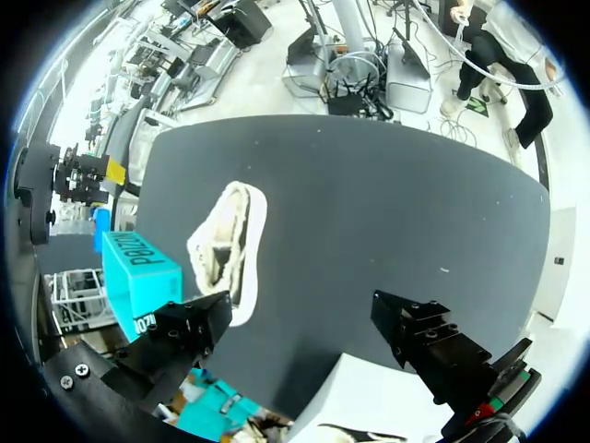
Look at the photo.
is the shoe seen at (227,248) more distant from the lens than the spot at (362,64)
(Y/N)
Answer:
N.
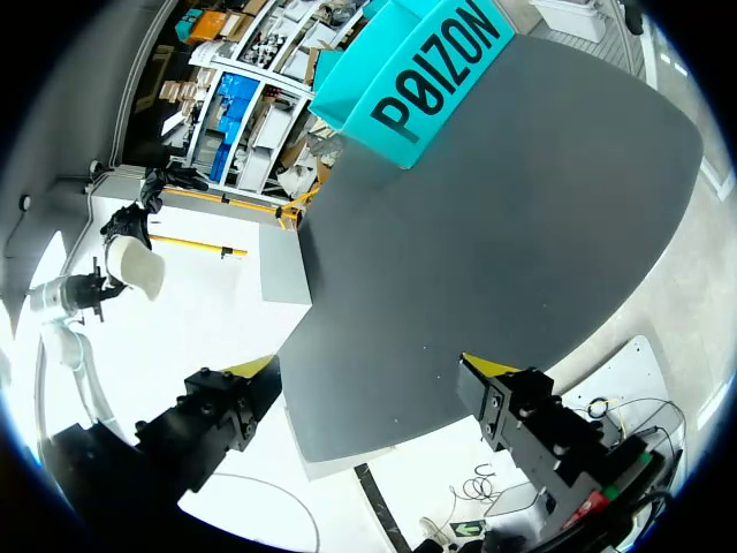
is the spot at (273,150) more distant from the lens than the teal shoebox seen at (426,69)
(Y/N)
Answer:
Y.
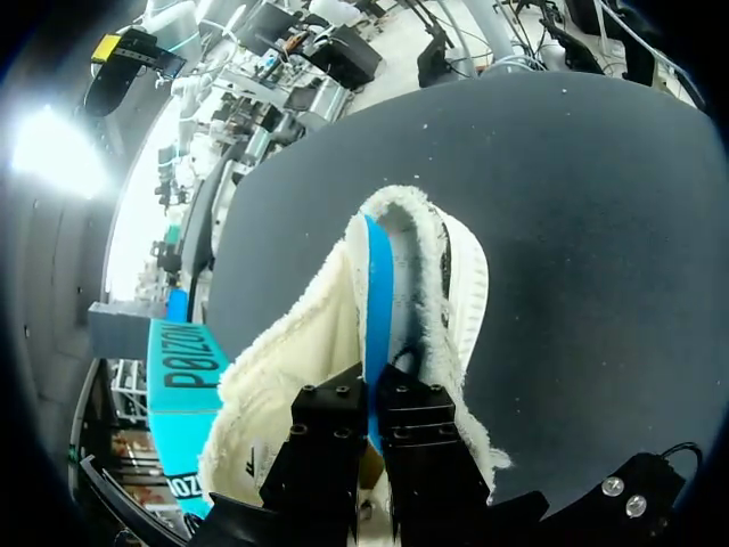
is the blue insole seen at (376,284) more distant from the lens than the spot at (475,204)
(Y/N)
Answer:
N.
